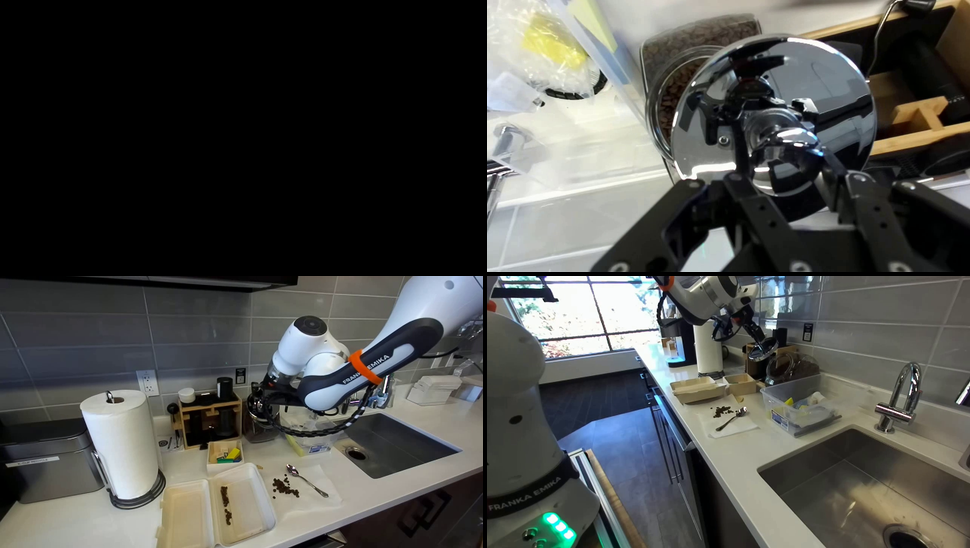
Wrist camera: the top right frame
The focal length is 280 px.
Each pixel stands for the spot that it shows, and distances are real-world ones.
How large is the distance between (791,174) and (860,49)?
27.2cm

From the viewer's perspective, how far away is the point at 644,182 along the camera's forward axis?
468 mm

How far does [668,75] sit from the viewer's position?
265mm

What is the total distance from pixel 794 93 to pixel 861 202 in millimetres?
82

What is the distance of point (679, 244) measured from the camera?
100 mm

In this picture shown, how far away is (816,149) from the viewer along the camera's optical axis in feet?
0.495

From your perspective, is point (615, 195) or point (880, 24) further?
point (615, 195)

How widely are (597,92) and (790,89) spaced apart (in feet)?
1.092

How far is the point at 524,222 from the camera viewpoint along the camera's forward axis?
470 mm

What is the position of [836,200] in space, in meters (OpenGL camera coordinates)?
(0.052, -0.031, -0.135)

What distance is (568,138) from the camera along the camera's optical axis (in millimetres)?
512

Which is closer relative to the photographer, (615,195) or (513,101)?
(513,101)

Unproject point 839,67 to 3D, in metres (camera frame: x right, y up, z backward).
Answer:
(0.062, 0.040, -0.159)

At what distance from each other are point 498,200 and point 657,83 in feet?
1.394

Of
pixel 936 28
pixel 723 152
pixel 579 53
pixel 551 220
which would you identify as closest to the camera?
pixel 723 152

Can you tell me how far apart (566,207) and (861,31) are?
0.539 metres

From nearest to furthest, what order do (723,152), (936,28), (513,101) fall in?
1. (723,152)
2. (513,101)
3. (936,28)

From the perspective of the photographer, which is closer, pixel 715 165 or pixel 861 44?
pixel 715 165

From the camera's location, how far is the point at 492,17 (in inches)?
11.44

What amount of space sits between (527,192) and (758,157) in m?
0.499

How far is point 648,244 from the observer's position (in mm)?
86

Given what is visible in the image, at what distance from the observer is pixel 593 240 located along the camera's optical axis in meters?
0.435

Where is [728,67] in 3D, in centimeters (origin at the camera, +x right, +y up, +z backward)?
(-0.1, 3.9, -15.6)
